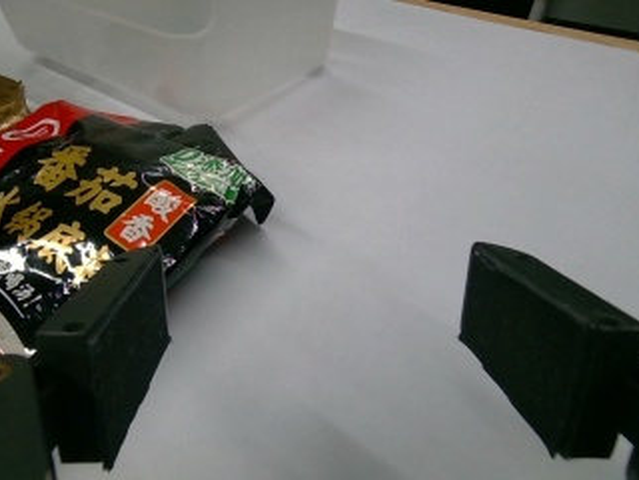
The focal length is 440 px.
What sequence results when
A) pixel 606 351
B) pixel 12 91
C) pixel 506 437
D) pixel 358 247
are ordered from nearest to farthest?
1. pixel 606 351
2. pixel 506 437
3. pixel 358 247
4. pixel 12 91

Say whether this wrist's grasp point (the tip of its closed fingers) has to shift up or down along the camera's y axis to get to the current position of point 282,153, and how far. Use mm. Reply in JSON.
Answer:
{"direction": "up", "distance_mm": 55}

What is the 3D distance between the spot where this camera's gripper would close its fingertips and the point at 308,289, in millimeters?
65

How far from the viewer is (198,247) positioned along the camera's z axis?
0.524 feet

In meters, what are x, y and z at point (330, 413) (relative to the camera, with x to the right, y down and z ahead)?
(0.003, 0.056, 0.142)

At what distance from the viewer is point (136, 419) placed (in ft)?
0.450

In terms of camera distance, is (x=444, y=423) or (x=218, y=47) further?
(x=218, y=47)

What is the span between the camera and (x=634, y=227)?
0.682 ft

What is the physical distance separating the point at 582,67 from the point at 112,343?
13.86 inches

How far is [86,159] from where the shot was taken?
167 millimetres

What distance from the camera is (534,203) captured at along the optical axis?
217 millimetres

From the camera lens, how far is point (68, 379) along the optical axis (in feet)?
0.204

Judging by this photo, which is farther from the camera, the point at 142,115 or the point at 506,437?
the point at 142,115

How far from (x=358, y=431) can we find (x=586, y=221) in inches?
5.79

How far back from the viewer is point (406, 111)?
10.70 inches

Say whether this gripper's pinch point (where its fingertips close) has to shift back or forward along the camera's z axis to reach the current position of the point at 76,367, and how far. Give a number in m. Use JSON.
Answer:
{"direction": "back", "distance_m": 0.051}

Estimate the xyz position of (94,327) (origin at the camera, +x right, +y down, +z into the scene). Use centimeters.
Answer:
(-3.5, 1.3, 6.4)

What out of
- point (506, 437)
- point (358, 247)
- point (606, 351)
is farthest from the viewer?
point (358, 247)

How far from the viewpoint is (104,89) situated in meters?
0.274

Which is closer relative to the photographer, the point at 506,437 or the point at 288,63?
the point at 506,437

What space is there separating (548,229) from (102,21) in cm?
24.6

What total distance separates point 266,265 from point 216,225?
0.031m

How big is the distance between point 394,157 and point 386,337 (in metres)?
0.112

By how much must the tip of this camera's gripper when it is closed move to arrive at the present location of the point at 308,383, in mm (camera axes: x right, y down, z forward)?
(-2, 42, 36)

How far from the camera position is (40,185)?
6.35 inches

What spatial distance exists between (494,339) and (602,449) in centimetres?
2.4

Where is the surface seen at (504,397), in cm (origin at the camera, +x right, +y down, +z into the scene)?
(6.0, 5.2, 14.9)
